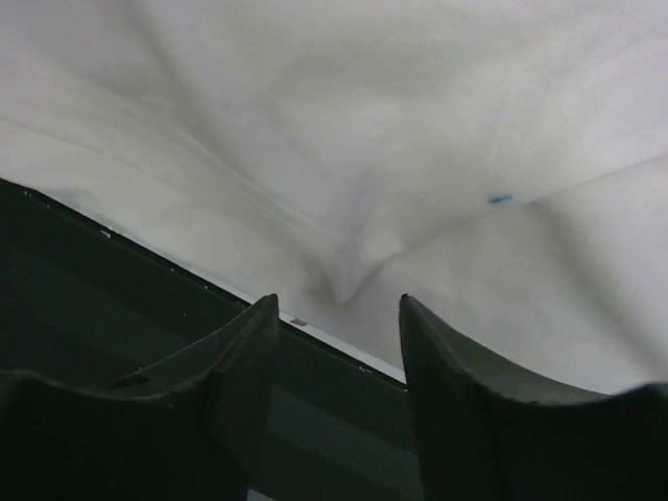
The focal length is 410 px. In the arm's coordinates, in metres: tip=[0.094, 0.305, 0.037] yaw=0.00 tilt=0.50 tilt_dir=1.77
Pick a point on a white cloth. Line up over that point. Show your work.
White cloth: pixel (324, 153)
Spot straight below the gripper: (346, 271)
Offset right in the picture ~ -0.008 m
Offset up in the picture ~ 0.051 m
Picture right, in the arm's axes = (cos(yaw), sin(yaw)) = (cos(0.00), sin(0.00)) = (1.000, 0.000)
Picture up, in the arm's axes = (-sin(yaw), cos(yaw)) = (0.000, 1.000)
Move = offset right * picture right + offset up * picture up = -0.008 * (1.000, 0.000) + 0.051 * (0.000, 1.000) = (-0.008, 0.051) m
New position = tip + move = (0.094, 0.305) + (-0.008, 0.051) = (0.086, 0.356) m
Length of the move = sqrt((-0.008)**2 + 0.051**2) = 0.052 m
Lined up before the move (within 0.02 m)? 0.052 >= 0.02, so no
